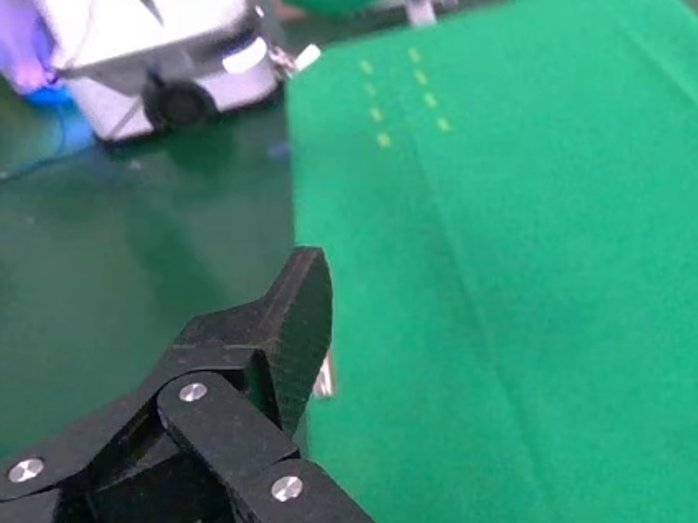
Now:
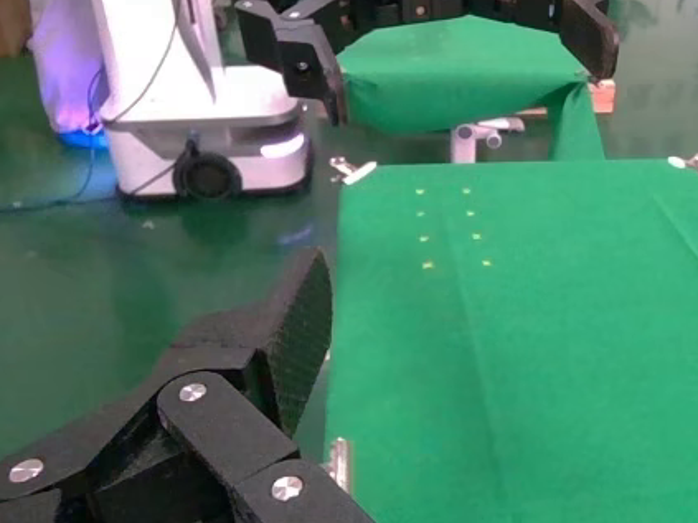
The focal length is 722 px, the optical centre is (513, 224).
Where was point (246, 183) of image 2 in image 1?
[220, 103]
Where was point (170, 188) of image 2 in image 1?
[146, 125]
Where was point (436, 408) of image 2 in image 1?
[412, 284]
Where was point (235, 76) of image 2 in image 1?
out of view
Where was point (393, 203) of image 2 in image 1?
[341, 85]
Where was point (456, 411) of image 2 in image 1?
[432, 283]
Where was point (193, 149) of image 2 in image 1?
[156, 79]
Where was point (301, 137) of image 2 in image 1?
[261, 43]
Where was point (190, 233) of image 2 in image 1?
[178, 165]
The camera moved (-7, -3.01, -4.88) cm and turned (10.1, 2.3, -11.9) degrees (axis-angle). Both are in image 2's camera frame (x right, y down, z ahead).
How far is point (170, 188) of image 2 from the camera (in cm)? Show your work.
In image 1: (146, 125)
Lens distortion: small
Corrected for the turn = (146, 125) rotated by (-10.1, -2.3, 11.9) degrees = (131, 175)
Shift in x = 131 − 170 = -39 px
Pixels from centre = 131 − 513 = -382 px
Depth = (focal length × move right − pixels from centre × move ahead) / shift = (722 × (-7) − (-382) × (-4.88)) / (-39) = (-5054 − 1864.16) / (-39) = -6918.16 / (-39) = 177.4 cm
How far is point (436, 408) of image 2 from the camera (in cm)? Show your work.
In image 1: (412, 284)
Lens distortion: small
Corrected for the turn = (412, 284) rotated by (-10.1, -2.3, 11.9) degrees = (355, 389)
Shift in x = 355 − 436 = -81 px
Pixels from centre = 355 − 513 = -158 px
Depth = (focal length × move right − pixels from centre × move ahead) / shift = (722 × (-7) − (-158) × (-4.88)) / (-81) = (-5054 − 771.04) / (-81) = -5825.04 / (-81) = 71.9 cm
